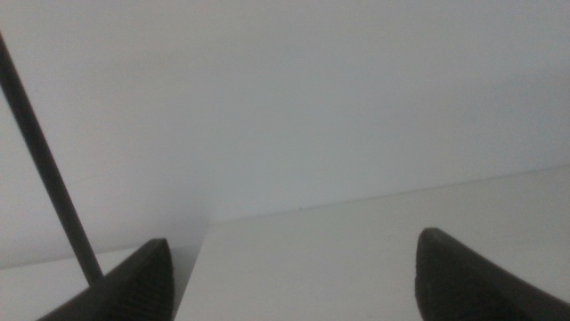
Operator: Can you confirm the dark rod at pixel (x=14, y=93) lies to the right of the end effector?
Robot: No
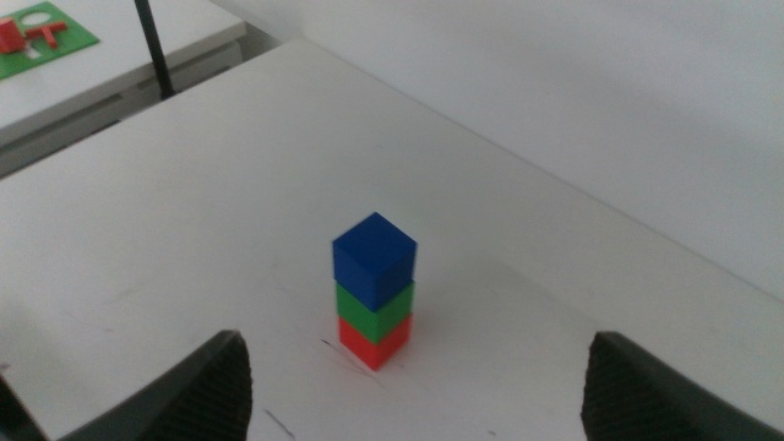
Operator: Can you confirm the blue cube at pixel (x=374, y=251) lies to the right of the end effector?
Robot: No
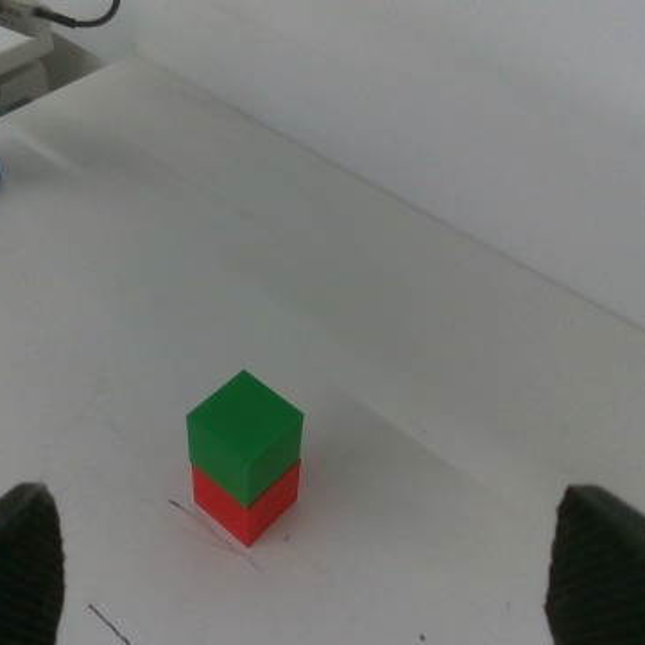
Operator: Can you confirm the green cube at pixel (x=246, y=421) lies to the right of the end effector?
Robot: No
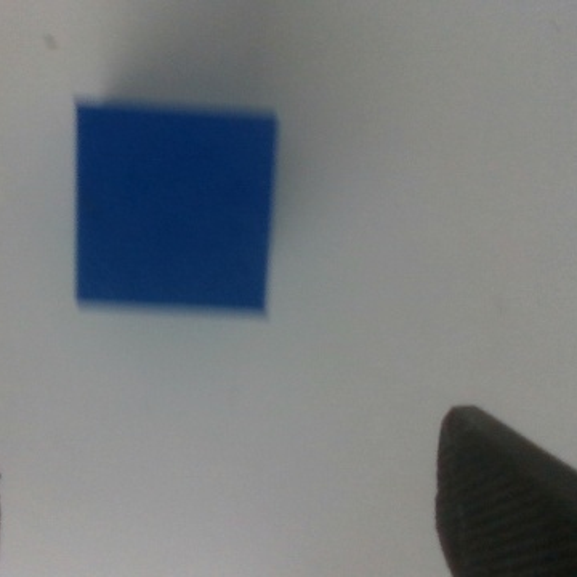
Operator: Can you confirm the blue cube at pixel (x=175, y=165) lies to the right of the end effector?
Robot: No
